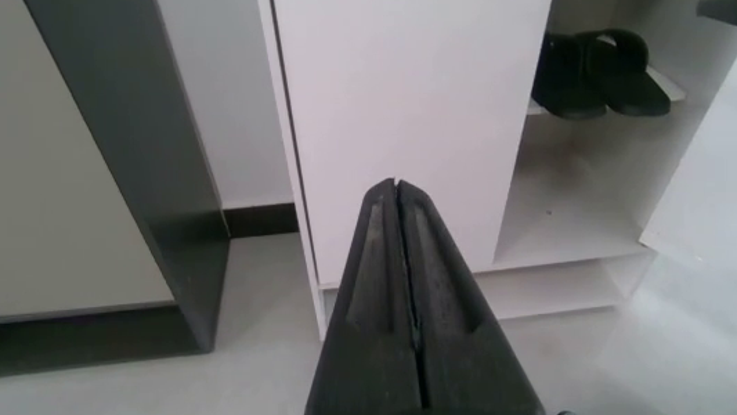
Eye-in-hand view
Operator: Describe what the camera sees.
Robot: A dark two-fingered gripper points toward a white cabinet whose open side holds a pair of black slippers on a shelf, with a grey and cream unit to the left.
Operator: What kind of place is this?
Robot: Indoors, by some cabinets
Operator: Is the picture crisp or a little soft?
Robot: The picture is a little soft, with fine detail blurred.
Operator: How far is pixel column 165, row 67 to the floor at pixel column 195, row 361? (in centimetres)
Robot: The 3D distance between pixel column 165, row 67 and the floor at pixel column 195, row 361 comes to 44.0 centimeters.
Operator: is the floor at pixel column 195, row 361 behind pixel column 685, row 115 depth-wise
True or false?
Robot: true
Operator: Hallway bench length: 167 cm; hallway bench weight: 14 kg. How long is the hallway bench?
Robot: The hallway bench is 167 cm long.
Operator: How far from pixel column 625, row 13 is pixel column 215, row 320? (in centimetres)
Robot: The distance separating pixel column 215, row 320 and pixel column 625, row 13 is roughly 77.7 centimeters.
